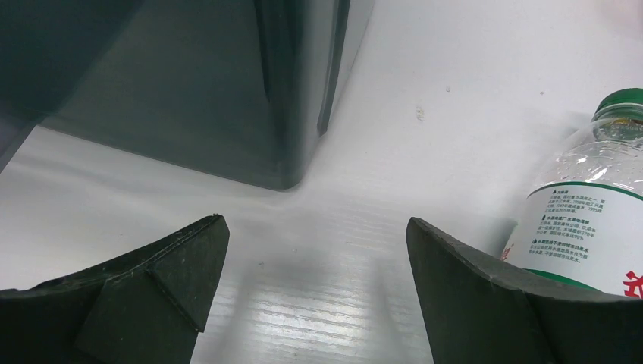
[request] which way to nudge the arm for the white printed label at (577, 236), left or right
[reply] right
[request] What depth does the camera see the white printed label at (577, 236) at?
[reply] 14.1 centimetres
